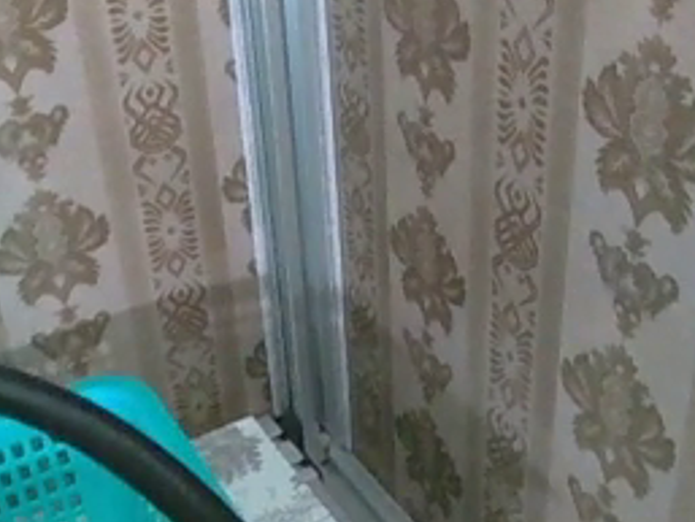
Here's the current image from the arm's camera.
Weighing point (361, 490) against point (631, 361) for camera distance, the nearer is point (631, 361).
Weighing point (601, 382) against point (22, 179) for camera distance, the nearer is point (601, 382).
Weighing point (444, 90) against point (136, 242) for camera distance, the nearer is point (444, 90).
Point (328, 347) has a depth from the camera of 69.3 cm.
